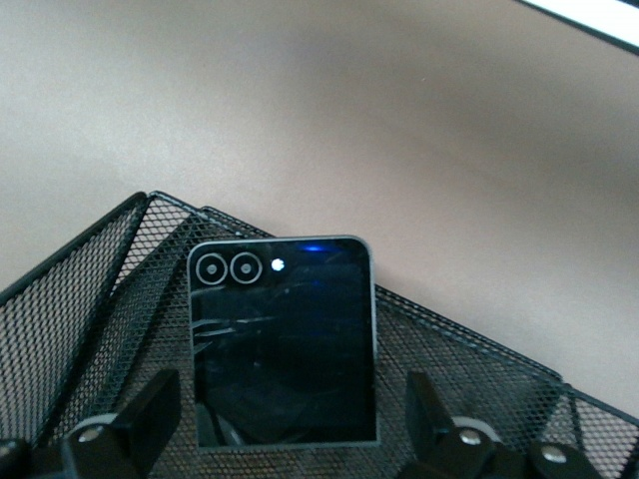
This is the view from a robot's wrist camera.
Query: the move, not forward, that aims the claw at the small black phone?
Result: left by 0.5 centimetres, up by 2.1 centimetres
